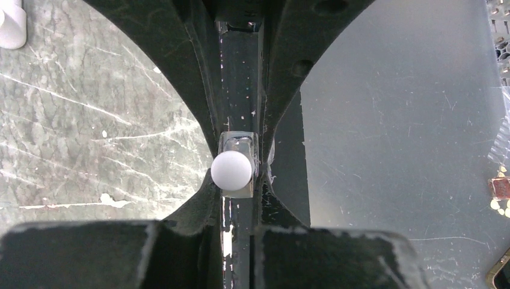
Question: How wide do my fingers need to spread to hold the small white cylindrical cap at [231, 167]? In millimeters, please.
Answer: 15 mm.

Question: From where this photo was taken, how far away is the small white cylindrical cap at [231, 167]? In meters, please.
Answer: 0.095 m.

